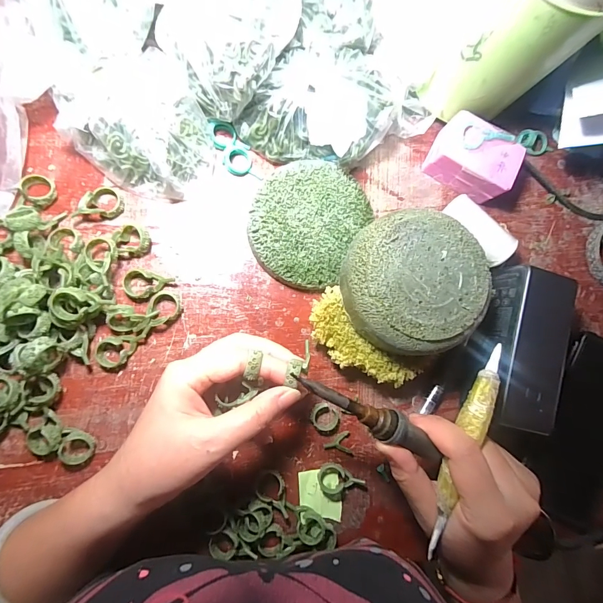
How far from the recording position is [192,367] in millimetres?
226

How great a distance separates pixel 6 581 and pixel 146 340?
0.160 m

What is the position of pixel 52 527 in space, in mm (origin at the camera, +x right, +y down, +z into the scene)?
(-151, 136, 210)

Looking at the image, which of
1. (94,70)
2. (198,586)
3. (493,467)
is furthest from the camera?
(94,70)

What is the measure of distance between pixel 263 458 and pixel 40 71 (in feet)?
1.091

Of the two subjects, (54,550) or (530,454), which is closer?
(54,550)

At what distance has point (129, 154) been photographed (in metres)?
0.259

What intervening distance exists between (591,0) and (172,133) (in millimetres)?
271

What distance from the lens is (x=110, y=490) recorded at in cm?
20.3

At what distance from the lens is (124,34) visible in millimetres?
252

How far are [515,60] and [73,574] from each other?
1.455 ft

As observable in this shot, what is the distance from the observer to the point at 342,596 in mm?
195

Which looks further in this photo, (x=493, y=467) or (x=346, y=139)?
(x=346, y=139)

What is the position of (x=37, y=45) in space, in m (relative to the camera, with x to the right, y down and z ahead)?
(-0.184, -0.178, 0.242)

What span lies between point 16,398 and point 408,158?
1.216 feet

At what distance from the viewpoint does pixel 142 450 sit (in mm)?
204

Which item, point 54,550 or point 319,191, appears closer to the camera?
point 54,550

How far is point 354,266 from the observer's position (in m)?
0.247

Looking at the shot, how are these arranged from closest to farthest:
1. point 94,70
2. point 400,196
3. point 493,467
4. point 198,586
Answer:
point 198,586 < point 493,467 < point 94,70 < point 400,196

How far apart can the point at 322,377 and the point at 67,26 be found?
31.7cm

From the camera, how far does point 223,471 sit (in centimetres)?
27.9

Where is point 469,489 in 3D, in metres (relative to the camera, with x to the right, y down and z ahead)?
(0.106, 0.118, 0.219)

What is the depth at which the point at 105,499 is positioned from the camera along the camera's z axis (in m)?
0.203
